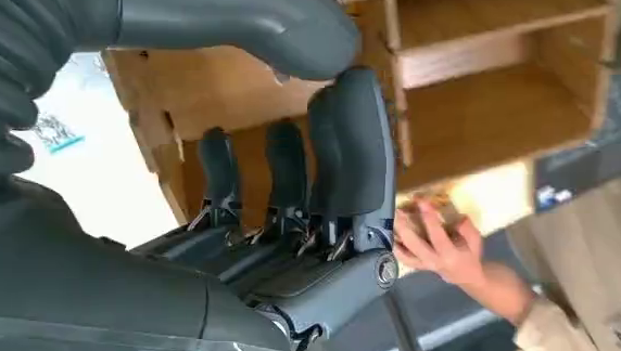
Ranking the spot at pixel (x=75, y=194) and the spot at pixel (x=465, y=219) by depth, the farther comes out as the spot at pixel (x=465, y=219).
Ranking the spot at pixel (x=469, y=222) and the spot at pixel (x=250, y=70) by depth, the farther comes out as the spot at pixel (x=469, y=222).
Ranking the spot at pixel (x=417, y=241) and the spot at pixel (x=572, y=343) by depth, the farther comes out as the spot at pixel (x=572, y=343).
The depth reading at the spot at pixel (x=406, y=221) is 503 mm.
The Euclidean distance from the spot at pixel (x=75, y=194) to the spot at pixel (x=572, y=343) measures 672 mm.
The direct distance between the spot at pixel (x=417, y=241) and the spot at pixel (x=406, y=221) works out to 29 mm.
